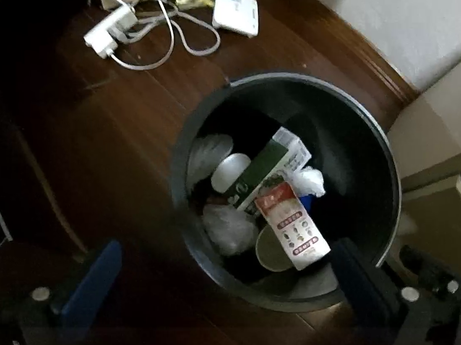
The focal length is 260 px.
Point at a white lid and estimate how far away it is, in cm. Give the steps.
Location: (231, 168)
Opposite edges: (213, 188), (243, 153)
Size in the image = √((243 - 213)² + (188 - 153)²) = 46 px
Actual size ≈ 7.2 cm
Distance = focal length × actual size / size in the image = 260 × 7.2 / 46 = 40.7 cm
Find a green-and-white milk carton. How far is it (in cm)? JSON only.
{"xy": [268, 166], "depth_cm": 33.5}
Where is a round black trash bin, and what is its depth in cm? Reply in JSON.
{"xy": [184, 217], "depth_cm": 21.4}
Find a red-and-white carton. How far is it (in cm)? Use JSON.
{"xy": [293, 229], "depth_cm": 31.0}
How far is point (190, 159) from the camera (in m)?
0.238
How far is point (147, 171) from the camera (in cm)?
47.3
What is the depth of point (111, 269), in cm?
9.9
